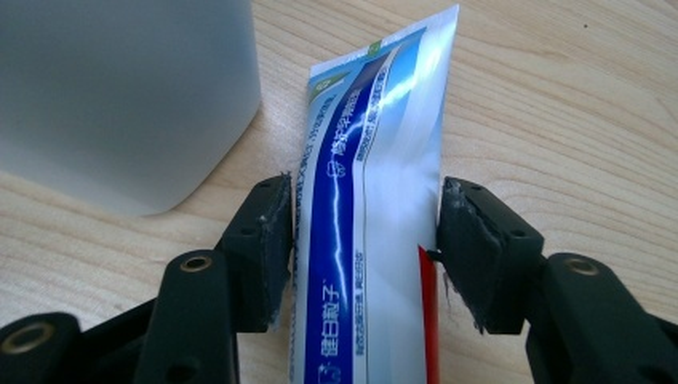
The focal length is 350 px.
* **direct distance the surface at [389, 362]–the tube near [376, 183]:** 44 millimeters
* **Euclidean the surface at [322, 279]–the surface at [344, 181]:** 25 millimeters
* **range delta the surface at [344, 181] minus the surface at [171, 28]:** 26 millimeters
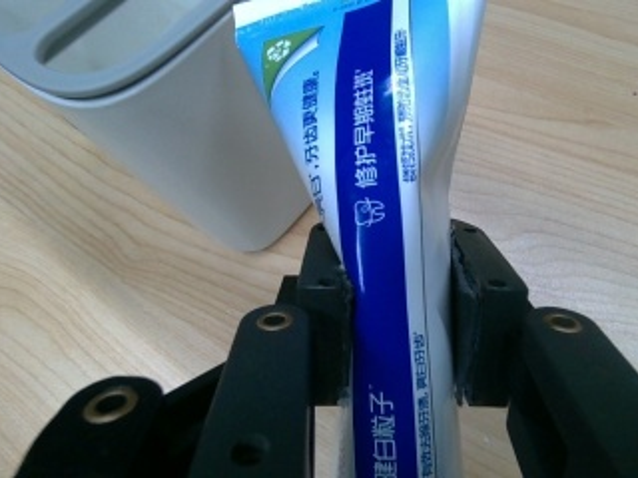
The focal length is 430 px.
* **direct distance the surface at [549, 383]–the blue-and-white toothpaste tube near [381, 200]:** 40 millimeters
* **Euclidean the surface at [14, 226]–the surface at [409, 405]:** 248 millimeters
* **range delta the surface at [14, 226] minus the surface at [535, 347]:** 182 millimeters
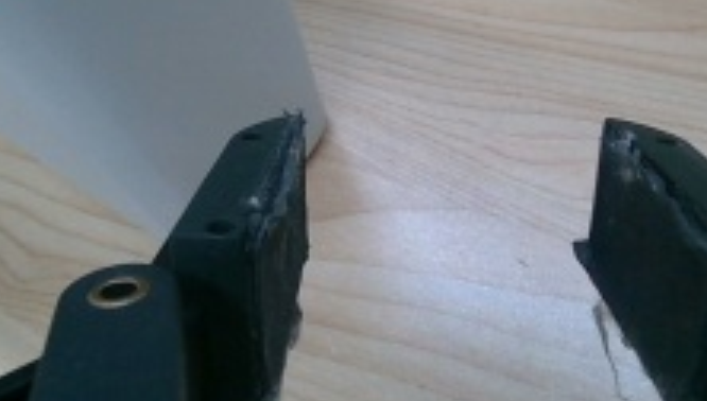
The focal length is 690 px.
* **direct distance the surface at [125, 348]–the holder wall near [119, 55]:** 98 millimeters
* **Euclidean the surface at [304, 338]–the surface at [683, 294]:** 132 millimeters
* **range delta the surface at [536, 386] minus the holder wall near [119, 55]:** 31 millimeters
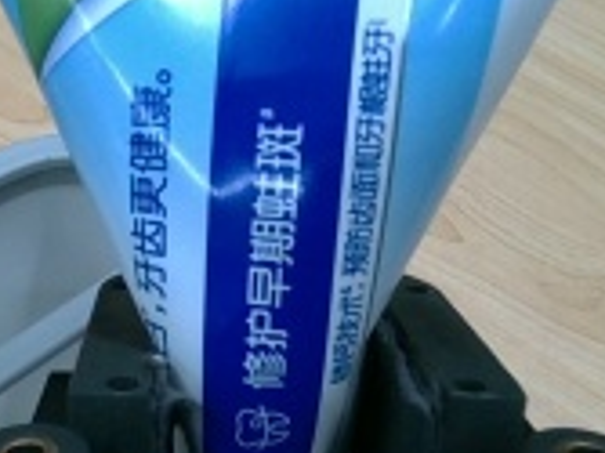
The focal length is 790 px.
* **direct distance the surface at [172, 411]–the surface at [385, 132]:** 35 millimeters
* **Euclidean the surface at [266, 298]–the surface at [480, 288]:** 204 millimeters
* **range delta the surface at [480, 288] minus the surface at [458, 23]:** 200 millimeters
